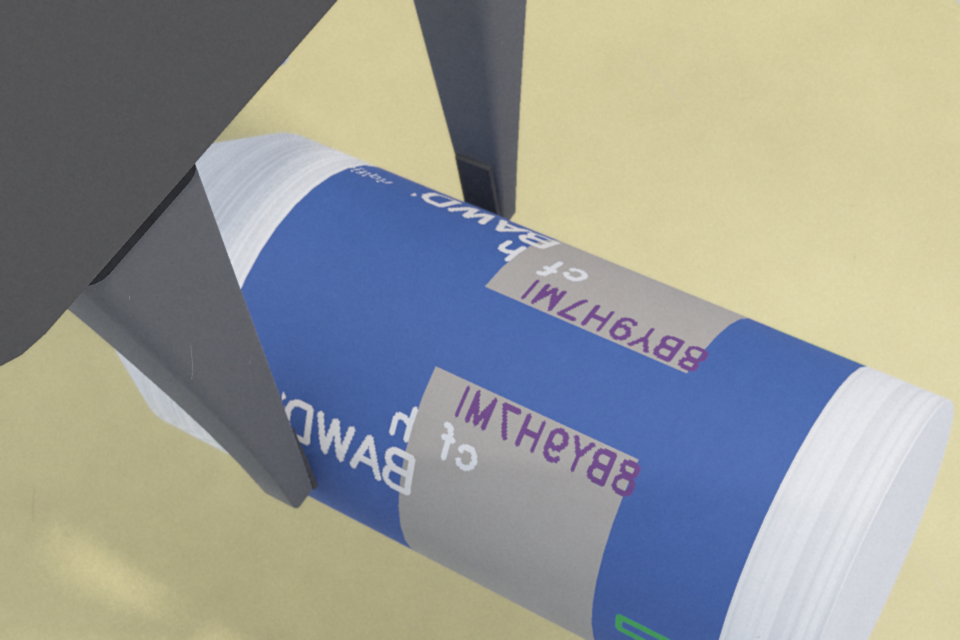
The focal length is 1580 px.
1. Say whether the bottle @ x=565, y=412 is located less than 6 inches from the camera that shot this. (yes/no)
no
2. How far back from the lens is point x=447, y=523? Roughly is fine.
around 11 inches
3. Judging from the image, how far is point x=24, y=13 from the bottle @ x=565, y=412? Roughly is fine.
around 5 inches
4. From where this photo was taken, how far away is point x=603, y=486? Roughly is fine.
around 10 inches
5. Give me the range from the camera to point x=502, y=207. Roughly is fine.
around 12 inches
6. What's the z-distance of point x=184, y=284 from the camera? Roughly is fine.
around 9 inches
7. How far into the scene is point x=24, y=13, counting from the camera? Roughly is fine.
around 7 inches
